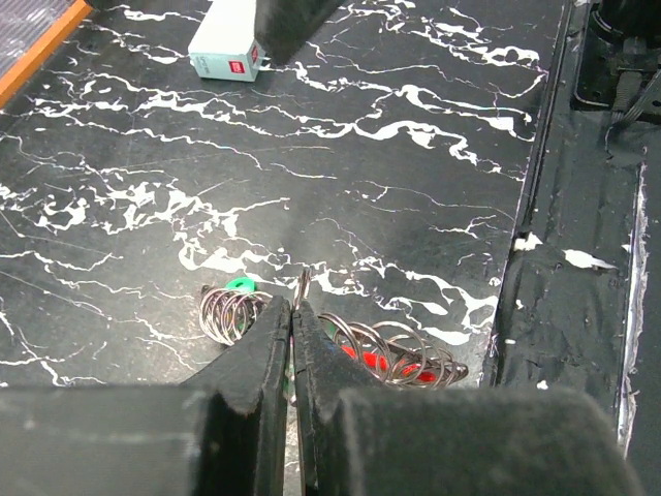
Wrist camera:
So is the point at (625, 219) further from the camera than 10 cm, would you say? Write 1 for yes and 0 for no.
1
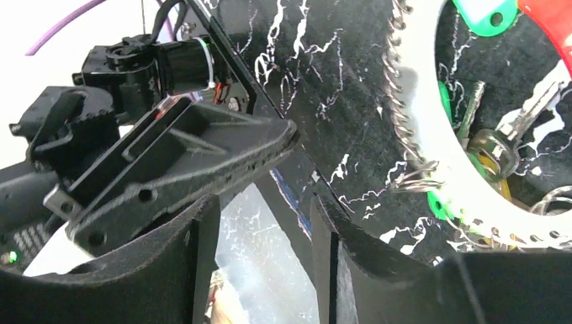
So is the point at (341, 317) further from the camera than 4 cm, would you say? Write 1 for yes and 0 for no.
1
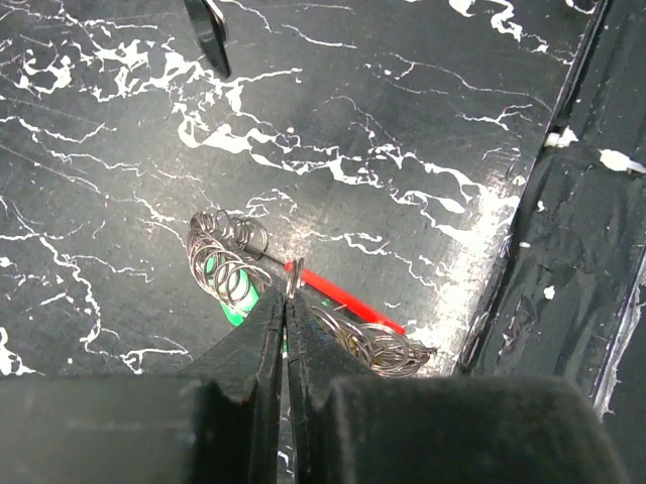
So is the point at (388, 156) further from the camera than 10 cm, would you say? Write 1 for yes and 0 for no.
1
